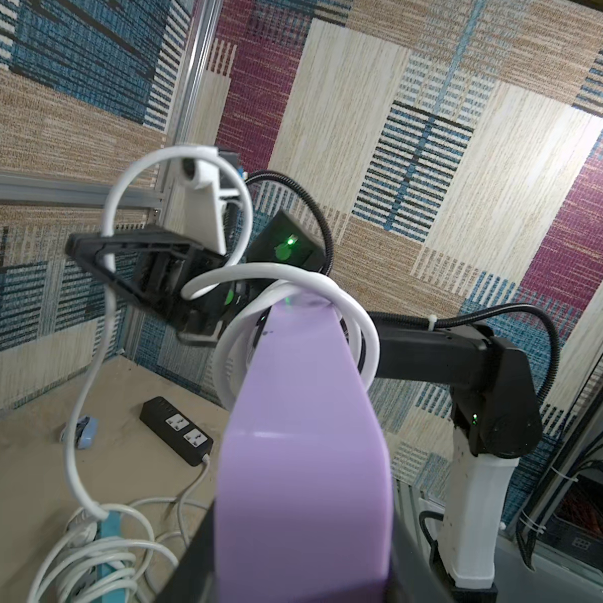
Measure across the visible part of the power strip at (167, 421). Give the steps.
Real size ≈ 15.8 cm
Edge pixels: (145, 402), (204, 454)
Size in pixels = √((204 - 145)² + (454 - 402)²) = 79 px
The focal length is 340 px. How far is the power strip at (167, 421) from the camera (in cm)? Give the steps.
Depth = focal length × real size / size in pixels = 340 × 15.8 / 79 = 68.0 cm
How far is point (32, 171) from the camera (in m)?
0.485
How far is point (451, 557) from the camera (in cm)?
45.3
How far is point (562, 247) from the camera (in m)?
0.649
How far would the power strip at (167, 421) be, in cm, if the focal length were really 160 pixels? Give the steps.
Depth = focal length × real size / size in pixels = 160 × 15.8 / 79 = 32.0 cm
